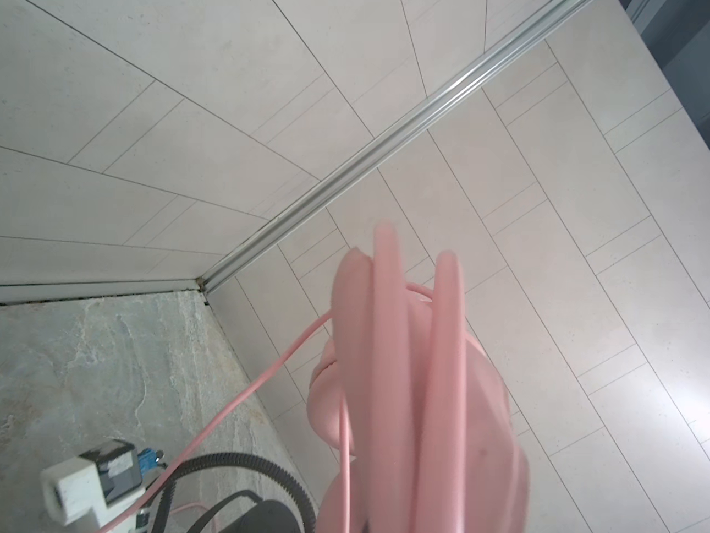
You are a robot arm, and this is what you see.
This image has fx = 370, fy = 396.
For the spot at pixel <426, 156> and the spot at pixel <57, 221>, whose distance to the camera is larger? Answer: The spot at pixel <426, 156> is farther.
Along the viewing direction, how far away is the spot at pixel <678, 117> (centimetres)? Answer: Depth: 58.5 centimetres.
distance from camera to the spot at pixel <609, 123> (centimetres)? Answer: The spot at pixel <609, 123> sits about 62.0 centimetres away.
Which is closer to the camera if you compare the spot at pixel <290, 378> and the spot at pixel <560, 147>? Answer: It's the spot at pixel <560, 147>.
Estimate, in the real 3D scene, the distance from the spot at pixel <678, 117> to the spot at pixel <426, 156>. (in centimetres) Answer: It comes to 44.1 centimetres.
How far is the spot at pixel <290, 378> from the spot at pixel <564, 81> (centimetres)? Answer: They're about 77.0 centimetres apart.
